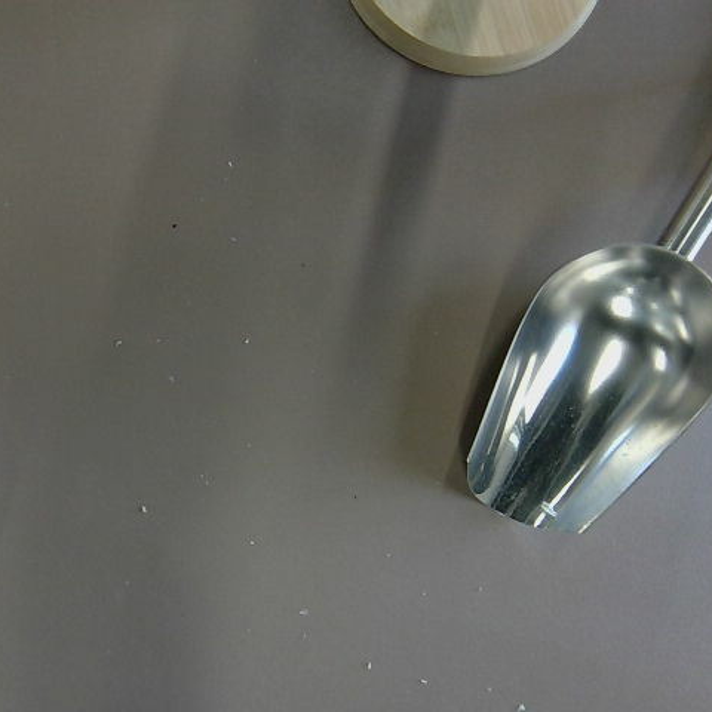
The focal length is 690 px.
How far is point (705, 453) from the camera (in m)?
0.36
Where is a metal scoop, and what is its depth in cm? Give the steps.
Pixel: (617, 356)
Endpoints: (575, 261), (711, 393)
Span in pixels = √((711 - 575)² + (393 - 261)²) = 190 px
Actual span ≈ 8.9 cm
Depth = focal length × actual span / span in pixels = 690 × 8.9 / 190 = 32.3 cm
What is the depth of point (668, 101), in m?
0.37
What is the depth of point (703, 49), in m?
0.38
